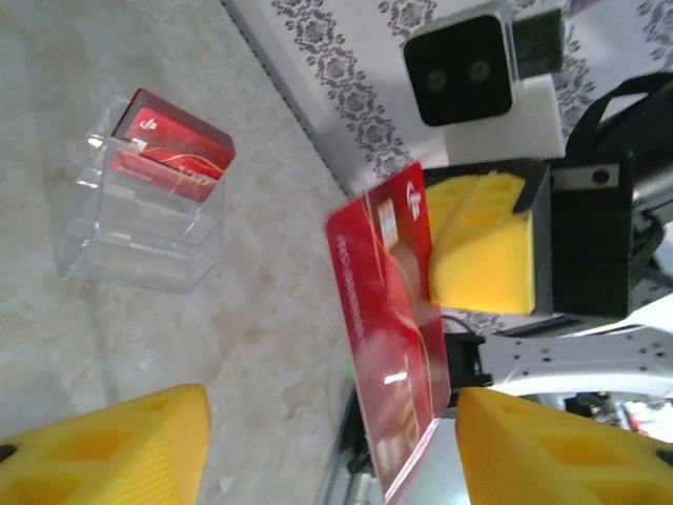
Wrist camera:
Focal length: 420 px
depth order the surface at [429, 419] vs the surface at [29, 213] - farther: surface at [29, 213]
farther from viewpoint the surface at [186, 183] vs the surface at [523, 81]: surface at [186, 183]
foreground pick, the surface at [122, 307] vs the surface at [627, 248]: surface at [627, 248]
the surface at [523, 81]–the surface at [29, 213] distance (cm): 31
the surface at [231, 150] depth (cm): 35
